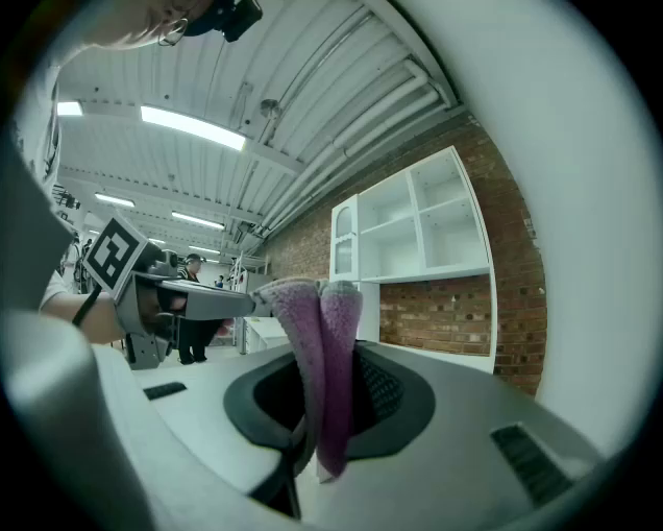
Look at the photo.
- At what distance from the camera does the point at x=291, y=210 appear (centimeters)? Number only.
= 247
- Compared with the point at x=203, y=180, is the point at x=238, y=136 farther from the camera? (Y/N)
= N
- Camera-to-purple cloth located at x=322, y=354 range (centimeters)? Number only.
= 8
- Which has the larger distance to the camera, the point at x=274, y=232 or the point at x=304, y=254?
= point at x=274, y=232
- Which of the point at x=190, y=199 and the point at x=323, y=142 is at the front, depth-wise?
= point at x=323, y=142
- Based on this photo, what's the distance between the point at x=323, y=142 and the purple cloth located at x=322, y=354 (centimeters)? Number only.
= 214
